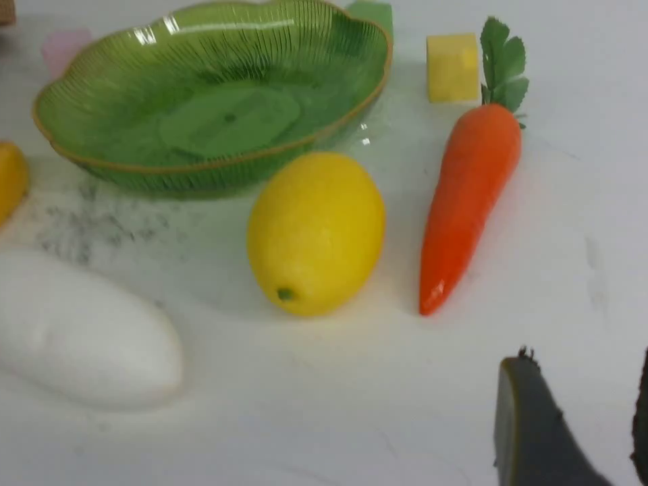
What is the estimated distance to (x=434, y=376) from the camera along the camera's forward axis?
267mm

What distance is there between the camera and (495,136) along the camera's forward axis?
1.110 feet

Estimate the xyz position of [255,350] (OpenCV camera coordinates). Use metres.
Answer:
(-0.033, 0.052, 0.294)

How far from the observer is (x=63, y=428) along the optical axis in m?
0.276

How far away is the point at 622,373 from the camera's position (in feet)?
0.835

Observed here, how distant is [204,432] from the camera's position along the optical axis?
26.3 cm

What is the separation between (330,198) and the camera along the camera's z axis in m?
0.275

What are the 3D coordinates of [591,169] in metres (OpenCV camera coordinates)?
(0.160, -0.044, 0.362)

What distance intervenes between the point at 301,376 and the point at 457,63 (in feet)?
0.850

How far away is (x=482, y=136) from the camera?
0.337 m

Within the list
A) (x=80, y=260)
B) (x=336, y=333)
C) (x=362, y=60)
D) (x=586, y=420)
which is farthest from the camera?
(x=362, y=60)

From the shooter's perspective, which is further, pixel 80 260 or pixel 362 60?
pixel 362 60

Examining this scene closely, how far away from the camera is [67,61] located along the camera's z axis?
1.672 ft

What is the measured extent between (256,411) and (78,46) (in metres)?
0.381

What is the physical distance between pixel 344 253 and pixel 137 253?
14.7cm

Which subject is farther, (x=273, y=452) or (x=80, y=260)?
(x=80, y=260)

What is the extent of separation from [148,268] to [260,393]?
115 mm

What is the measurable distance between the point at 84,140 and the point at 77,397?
213 mm

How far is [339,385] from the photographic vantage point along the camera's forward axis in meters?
0.271

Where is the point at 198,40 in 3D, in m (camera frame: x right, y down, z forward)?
(-0.103, -0.166, 0.511)

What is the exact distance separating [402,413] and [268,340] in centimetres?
7.7

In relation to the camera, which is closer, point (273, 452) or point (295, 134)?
point (273, 452)

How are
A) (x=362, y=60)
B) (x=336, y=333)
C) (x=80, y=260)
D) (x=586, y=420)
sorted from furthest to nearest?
(x=362, y=60) → (x=80, y=260) → (x=336, y=333) → (x=586, y=420)
